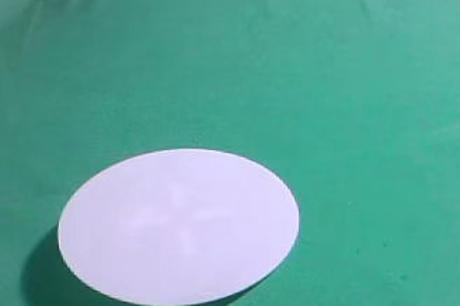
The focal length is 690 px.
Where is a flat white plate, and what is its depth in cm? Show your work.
Position in the image: (177, 226)
Opposite edges: (58, 228), (299, 228)
Size in the image = 299 - 58 = 241 px
True size ≈ 11.8 cm
Distance from the camera = focal length * true size / size in the image = 690 * 11.8 / 241 = 33.8 cm
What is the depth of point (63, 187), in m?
0.392
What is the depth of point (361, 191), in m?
0.362
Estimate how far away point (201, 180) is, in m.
0.370
